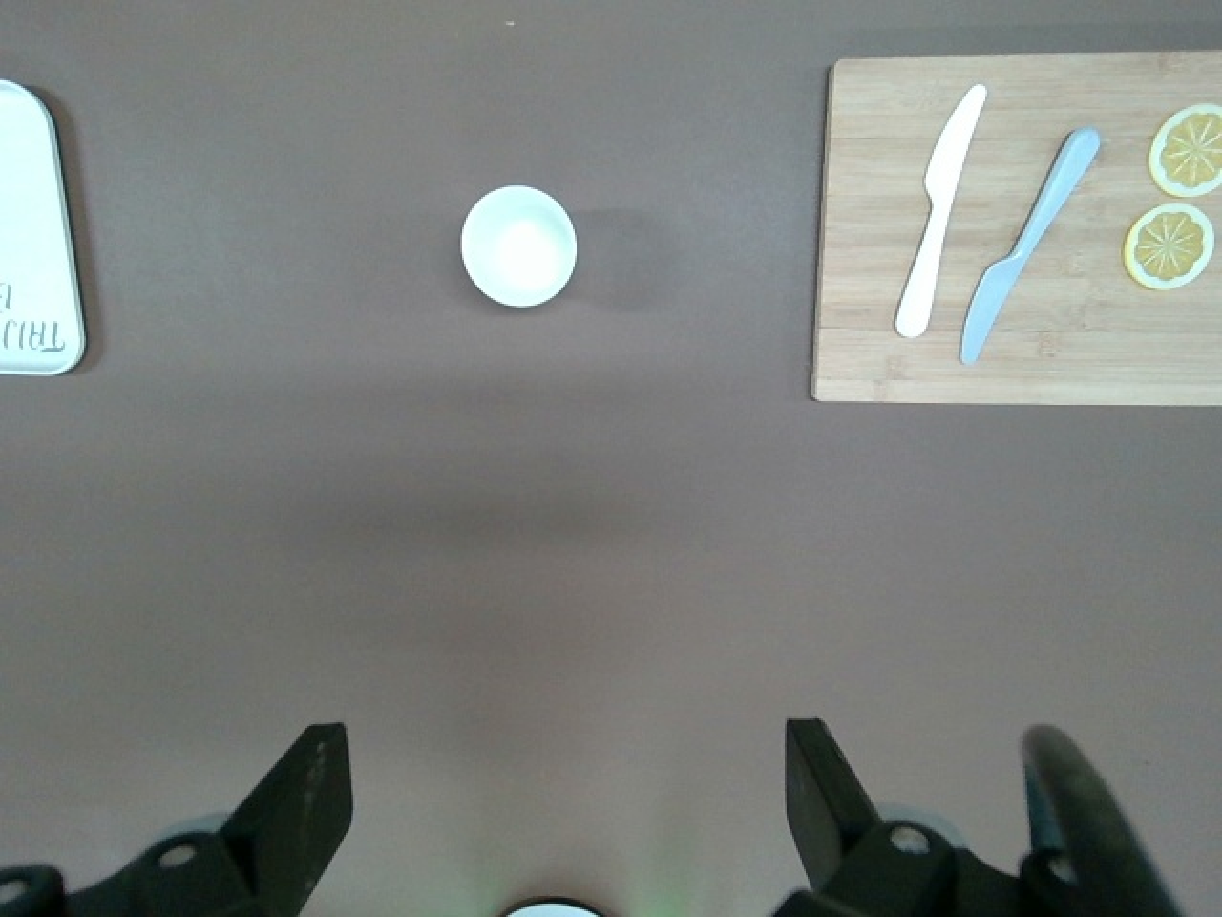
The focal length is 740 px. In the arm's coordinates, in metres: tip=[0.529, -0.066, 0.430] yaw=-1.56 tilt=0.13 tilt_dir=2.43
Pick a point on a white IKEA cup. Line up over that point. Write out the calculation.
White IKEA cup: at (520, 237)
Going straight down, the gripper lands at: (644, 420)
Gap right in the image ≈ -0.083 m
Gap up in the image ≈ 0.135 m
Image right, in the arm's axes = (cos(yaw), sin(yaw)) = (cos(-1.56), sin(-1.56)) = (0.011, -1.000)
Image up, in the arm's axes = (-sin(yaw), cos(yaw)) = (1.000, 0.011)
Move = gap right × image right + gap up × image up = -0.083 × (0.011, -1.000) + 0.135 × (1.000, 0.011) = (0.134, 0.084) m
Target = tip + move = (0.529, -0.066) + (0.134, 0.084) = (0.663, 0.018) m
Distance to move = √(0.134² + 0.084²) = 0.158 m
Lined up already (within 0.02 m)? 0.158 ≥ 0.02, so no
